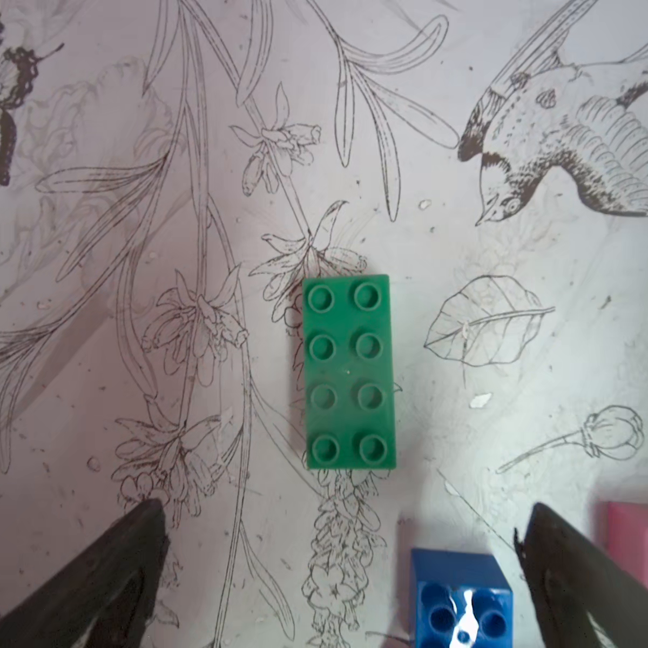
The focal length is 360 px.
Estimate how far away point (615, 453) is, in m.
0.136
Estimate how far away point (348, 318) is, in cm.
12.8
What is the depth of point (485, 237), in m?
0.145
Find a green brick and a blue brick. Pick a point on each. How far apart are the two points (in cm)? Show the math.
Green brick: pixel (349, 371), depth ≈ 12.7 cm
Blue brick: pixel (460, 595), depth ≈ 12.1 cm
Difference across the image ≈ 7.8 cm
Depth difference = 12.7 − 12.1 = 0.6 cm
Total distance = √(difference across the image² + depth difference²) = √(7.8² + 0.6²) = 7.8 cm
